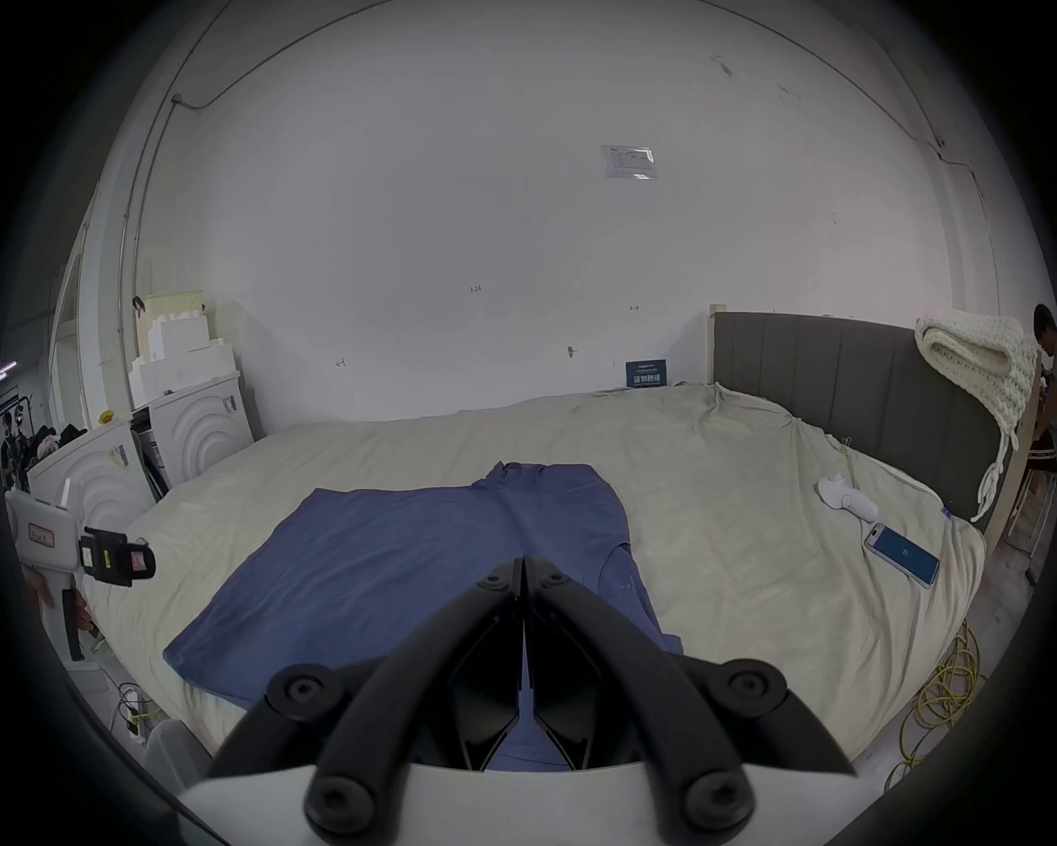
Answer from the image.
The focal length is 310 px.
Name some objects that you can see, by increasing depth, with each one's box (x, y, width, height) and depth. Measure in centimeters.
- blue shirt: [164, 463, 517, 306], 36.0 cm
- dark blue box: [625, 360, 42, 28], 121.5 cm

